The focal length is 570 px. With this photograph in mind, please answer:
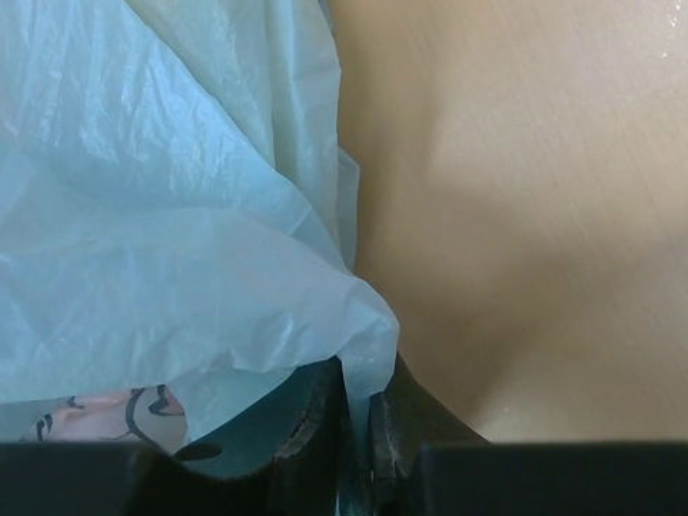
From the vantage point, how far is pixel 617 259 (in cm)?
13.5

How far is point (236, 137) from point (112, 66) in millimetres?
50

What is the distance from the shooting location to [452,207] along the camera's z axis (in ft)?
0.505

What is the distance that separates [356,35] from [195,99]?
4.9 cm

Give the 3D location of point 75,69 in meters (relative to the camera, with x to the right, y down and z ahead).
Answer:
(-0.082, -0.058, 0.179)

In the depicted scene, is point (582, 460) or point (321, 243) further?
point (321, 243)

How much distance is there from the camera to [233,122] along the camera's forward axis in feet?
0.524

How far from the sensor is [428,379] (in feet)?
0.539

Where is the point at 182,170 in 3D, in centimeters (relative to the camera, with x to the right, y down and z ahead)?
(-4.6, -2.5, 16.4)

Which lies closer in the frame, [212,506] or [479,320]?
[212,506]

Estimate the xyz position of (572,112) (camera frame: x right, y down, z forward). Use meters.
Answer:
(0.056, -0.036, 0.136)

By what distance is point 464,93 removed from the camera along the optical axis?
0.148 metres

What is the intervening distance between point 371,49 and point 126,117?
7.5cm

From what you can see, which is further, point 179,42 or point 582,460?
point 179,42

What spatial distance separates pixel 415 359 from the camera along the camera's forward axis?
0.542 feet

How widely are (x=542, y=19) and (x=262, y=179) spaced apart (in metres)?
0.082

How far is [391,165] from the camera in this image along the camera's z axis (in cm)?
16.1

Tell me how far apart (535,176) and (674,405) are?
66mm

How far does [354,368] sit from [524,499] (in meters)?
0.086

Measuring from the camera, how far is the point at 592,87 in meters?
0.133

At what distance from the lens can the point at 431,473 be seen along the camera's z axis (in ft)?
0.108

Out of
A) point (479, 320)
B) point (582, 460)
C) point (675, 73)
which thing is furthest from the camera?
point (479, 320)

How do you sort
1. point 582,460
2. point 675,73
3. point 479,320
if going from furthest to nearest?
1. point 479,320
2. point 675,73
3. point 582,460
